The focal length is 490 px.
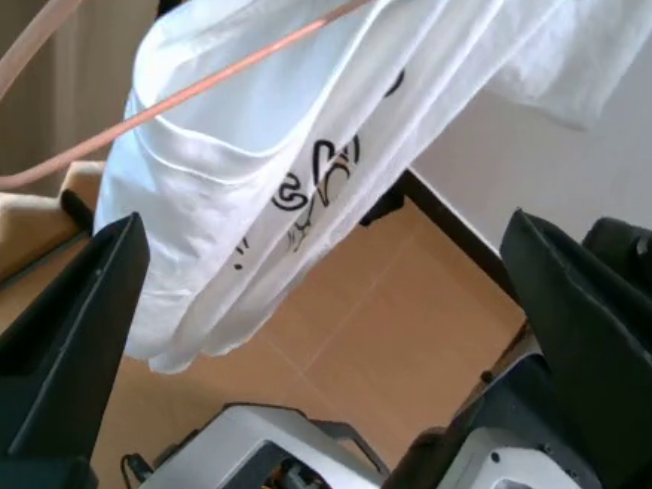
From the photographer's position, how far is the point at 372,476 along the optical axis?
3.264 ft

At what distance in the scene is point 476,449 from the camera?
0.367m

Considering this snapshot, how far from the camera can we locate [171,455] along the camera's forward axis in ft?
2.878

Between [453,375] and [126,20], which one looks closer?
[126,20]

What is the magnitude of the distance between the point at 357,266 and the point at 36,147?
0.964 m

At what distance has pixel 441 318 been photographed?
1.624 meters

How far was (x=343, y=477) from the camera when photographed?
964 mm

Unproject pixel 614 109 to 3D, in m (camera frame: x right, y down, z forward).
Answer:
(0.767, -0.361, 1.347)

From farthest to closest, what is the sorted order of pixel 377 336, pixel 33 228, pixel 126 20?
pixel 377 336, pixel 33 228, pixel 126 20

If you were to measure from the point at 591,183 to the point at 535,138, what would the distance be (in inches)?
8.18

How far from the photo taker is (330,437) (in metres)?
1.006

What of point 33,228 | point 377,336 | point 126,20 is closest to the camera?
point 126,20

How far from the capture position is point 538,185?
157.4cm

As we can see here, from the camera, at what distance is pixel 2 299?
1.052 meters

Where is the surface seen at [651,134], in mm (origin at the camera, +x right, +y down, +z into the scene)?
(853, -289, 1331)

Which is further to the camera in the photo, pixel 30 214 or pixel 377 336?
pixel 377 336

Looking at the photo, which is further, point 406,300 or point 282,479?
point 406,300

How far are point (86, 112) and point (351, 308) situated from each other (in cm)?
89.5

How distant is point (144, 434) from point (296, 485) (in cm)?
35.8

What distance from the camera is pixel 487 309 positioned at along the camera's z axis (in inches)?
68.28

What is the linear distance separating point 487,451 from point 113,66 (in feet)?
3.271

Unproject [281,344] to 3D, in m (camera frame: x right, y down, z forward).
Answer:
(-0.122, 0.273, 1.330)

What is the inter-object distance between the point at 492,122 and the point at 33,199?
4.363 feet
